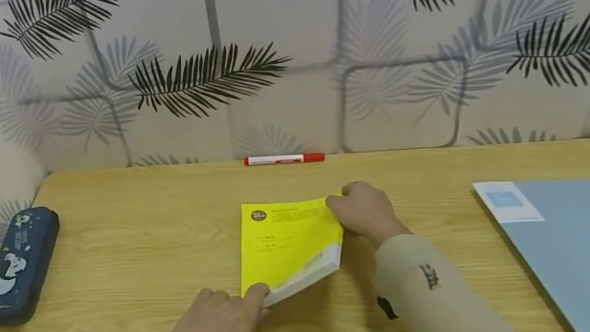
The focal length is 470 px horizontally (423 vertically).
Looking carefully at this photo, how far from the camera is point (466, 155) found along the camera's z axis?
0.882m

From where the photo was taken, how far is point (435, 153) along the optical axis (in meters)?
0.885

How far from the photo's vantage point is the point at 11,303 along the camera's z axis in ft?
1.990

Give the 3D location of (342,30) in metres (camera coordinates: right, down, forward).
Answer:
(0.072, -0.232, 0.744)

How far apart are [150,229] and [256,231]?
6.86 inches

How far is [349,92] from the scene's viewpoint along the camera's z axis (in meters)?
0.823

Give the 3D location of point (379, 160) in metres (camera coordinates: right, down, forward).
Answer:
(0.142, -0.013, 0.881)

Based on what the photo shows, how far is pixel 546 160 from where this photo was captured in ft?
2.858

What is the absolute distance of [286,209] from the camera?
77.3 centimetres

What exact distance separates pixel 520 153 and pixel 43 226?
79.6cm

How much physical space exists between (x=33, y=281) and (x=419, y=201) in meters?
0.594

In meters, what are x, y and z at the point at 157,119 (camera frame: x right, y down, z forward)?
(-0.245, -0.092, 0.817)

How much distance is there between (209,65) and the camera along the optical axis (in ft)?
2.476

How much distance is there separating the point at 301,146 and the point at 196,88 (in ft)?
0.749

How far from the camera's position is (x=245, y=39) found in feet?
2.386

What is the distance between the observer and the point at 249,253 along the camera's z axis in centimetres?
70.8

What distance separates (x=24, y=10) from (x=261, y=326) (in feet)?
1.976
